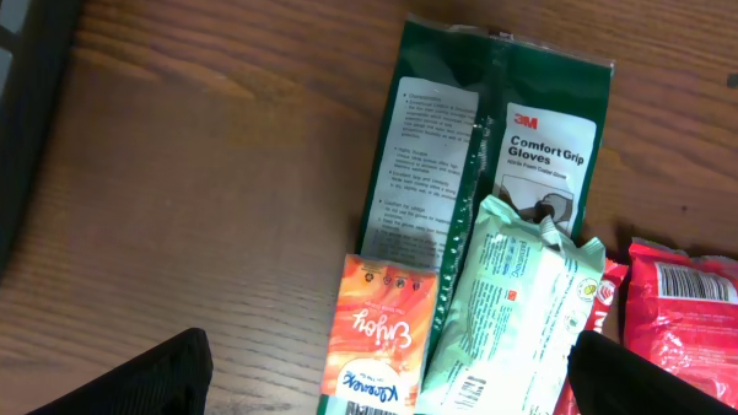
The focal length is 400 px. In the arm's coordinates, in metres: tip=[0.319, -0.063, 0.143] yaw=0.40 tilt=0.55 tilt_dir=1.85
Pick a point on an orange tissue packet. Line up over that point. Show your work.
Orange tissue packet: at (386, 307)
Where the gripper would land: (370, 296)
Error right in the picture ≈ 0.009 m
Error up in the picture ≈ -0.005 m
Picture right, in the arm's axes = (cos(yaw), sin(yaw)) = (cos(0.40), sin(0.40)) = (0.921, 0.389)
Picture up, in the arm's axes = (-sin(yaw), cos(yaw)) = (-0.389, 0.921)
Move = error right × picture right + error up × picture up = 0.009 × (0.921, 0.389) + (-0.005) × (-0.389, 0.921) = (0.010, -0.001) m
Goal = tip + move = (0.319, -0.063) + (0.010, -0.001) = (0.329, -0.064) m
Distance to move = √(0.010² + (-0.001)²) = 0.010 m
Lined up before the move (within 0.02 m)? 0.010 < 0.02, so yes
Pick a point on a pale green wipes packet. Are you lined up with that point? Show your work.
Pale green wipes packet: at (529, 278)
Where the gripper would land: (370, 296)
Error right in the picture ≈ 0.086 m
Error up in the picture ≈ 0.010 m
Picture right, in the arm's axes = (cos(yaw), sin(yaw)) = (cos(0.40), sin(0.40)) = (0.921, 0.389)
Picture up, in the arm's axes = (-sin(yaw), cos(yaw)) = (-0.389, 0.921)
Move = error right × picture right + error up × picture up = 0.086 × (0.921, 0.389) + 0.010 × (-0.389, 0.921) = (0.075, 0.043) m
Goal = tip + move = (0.319, -0.063) + (0.075, 0.043) = (0.394, -0.020) m
Distance to move = √(0.075² + 0.043²) = 0.086 m
Lined up (within 0.02 m)? 0.086 ≥ 0.02, so no
